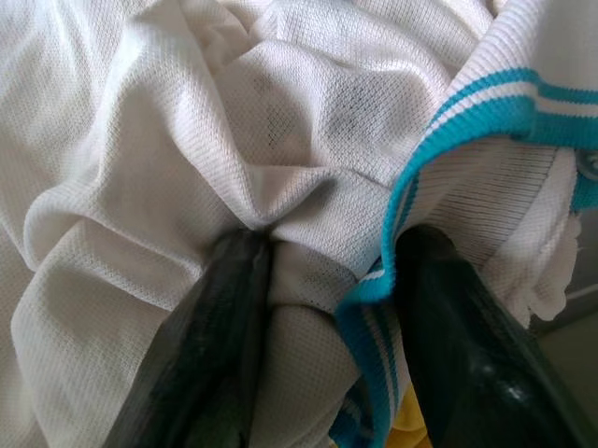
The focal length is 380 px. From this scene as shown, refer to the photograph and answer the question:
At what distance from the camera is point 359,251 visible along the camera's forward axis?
80 millimetres

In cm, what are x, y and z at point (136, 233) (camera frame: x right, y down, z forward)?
(-3.4, 0.4, 7.9)

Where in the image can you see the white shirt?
[280,121]

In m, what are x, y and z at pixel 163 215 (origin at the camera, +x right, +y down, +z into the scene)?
(-0.029, 0.000, 0.082)

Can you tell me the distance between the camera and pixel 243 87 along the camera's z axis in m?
0.081

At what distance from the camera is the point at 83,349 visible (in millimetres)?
75

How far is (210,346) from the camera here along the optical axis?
58 millimetres

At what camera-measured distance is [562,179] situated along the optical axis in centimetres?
8.8

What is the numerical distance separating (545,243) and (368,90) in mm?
57

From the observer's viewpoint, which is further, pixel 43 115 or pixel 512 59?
pixel 43 115

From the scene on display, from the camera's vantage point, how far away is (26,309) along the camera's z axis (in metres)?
0.075

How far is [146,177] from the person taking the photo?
0.261 feet

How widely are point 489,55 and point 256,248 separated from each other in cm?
6.0

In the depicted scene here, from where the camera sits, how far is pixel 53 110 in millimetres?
95

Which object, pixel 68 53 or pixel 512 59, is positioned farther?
pixel 68 53

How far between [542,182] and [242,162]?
70mm
